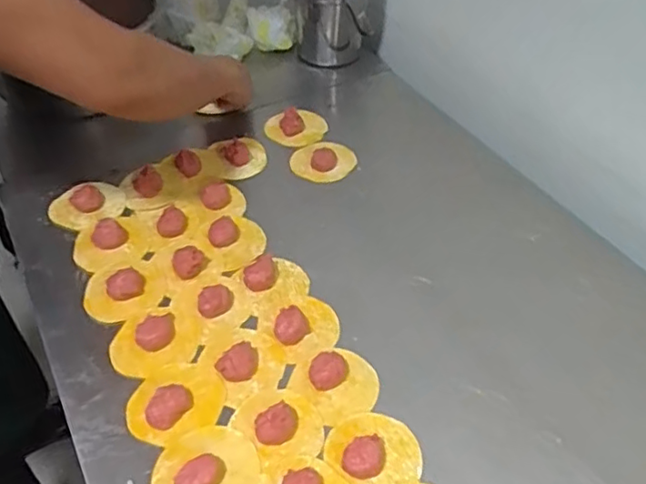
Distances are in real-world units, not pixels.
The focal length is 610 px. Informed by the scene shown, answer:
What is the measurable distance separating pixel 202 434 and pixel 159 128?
0.467 metres

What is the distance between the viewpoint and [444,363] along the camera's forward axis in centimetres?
58.8

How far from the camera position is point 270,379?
0.574 metres

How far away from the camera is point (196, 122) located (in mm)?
852

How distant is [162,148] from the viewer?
0.874m

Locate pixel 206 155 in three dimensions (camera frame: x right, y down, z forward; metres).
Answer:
(-0.150, -0.111, 0.781)

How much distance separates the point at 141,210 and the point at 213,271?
13.6cm

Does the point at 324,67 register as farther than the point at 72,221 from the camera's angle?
Yes

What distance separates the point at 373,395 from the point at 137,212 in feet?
1.176

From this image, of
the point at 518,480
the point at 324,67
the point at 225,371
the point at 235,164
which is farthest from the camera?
the point at 324,67

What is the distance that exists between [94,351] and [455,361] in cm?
35.1

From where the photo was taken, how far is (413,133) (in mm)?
952

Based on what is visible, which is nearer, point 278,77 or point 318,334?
point 318,334

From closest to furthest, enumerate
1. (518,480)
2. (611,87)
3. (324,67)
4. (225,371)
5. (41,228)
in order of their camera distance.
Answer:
1. (518,480)
2. (225,371)
3. (41,228)
4. (324,67)
5. (611,87)

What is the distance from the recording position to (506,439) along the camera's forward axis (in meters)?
0.533

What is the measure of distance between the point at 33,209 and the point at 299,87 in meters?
0.447

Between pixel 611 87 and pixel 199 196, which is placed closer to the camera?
pixel 199 196

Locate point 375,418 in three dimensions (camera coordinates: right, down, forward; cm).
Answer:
(4.7, 15.8, 54.9)

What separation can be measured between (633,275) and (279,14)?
639mm

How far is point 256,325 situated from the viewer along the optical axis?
0.621m

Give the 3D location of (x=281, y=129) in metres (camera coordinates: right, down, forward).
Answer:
(-0.056, -0.151, 0.822)

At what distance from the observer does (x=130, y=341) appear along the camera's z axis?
1.958 ft

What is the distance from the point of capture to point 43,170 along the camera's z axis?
90.5 centimetres
